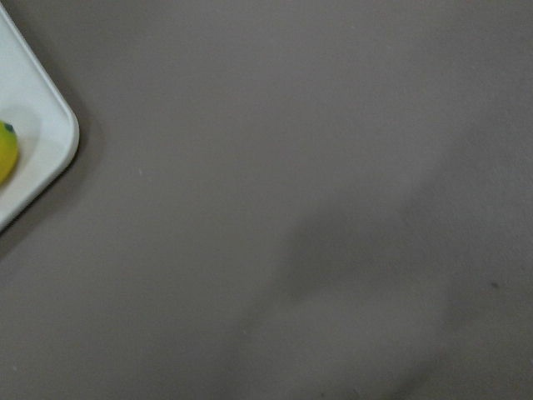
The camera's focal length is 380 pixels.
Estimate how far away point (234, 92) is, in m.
0.280
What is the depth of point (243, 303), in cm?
24.8
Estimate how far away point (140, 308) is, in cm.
27.1
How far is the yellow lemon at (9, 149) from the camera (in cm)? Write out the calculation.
Real size ≈ 4.1 cm
Edge pixels: (9, 124), (9, 174)
Apparent size = 174 - 124 = 50 px
Depth = focal length * real size / apparent size = 380 * 4.1 / 50 = 31.2 cm
